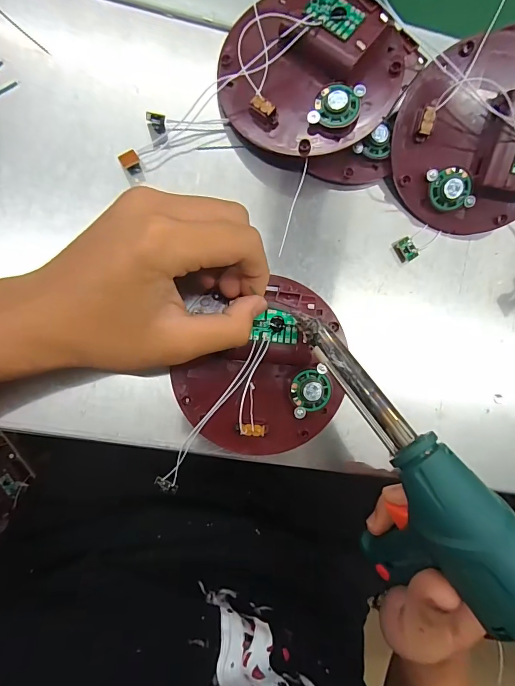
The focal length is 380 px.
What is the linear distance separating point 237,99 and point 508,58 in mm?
182

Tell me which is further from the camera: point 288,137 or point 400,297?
point 400,297

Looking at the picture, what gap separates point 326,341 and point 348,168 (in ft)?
0.449

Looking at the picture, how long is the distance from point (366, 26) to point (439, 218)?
13.3 cm

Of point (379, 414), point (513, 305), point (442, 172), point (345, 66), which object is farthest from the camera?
point (513, 305)

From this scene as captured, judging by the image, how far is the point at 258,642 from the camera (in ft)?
0.849

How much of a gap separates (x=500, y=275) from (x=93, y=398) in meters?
0.311

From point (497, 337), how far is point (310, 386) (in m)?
0.156

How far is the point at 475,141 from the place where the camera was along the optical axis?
26.3 cm

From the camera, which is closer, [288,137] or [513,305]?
[288,137]

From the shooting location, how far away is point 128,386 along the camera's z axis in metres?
0.256

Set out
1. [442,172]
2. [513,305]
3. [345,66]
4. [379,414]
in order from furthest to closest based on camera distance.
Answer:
[513,305] → [442,172] → [345,66] → [379,414]

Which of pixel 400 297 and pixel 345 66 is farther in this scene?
pixel 400 297

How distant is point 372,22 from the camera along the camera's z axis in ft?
0.774

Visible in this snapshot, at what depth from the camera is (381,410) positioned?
0.199 metres

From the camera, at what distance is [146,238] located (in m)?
0.165

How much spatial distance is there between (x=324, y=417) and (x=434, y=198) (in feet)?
0.573

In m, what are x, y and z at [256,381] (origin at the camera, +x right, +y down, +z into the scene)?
(-0.001, 0.027, 0.263)

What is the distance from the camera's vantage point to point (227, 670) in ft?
0.765

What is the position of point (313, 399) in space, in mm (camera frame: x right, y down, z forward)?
(38, 38, 255)

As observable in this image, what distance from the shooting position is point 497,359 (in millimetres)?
292

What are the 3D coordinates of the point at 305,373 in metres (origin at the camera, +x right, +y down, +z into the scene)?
(0.033, 0.021, 0.259)

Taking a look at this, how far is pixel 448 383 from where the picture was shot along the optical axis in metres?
0.284
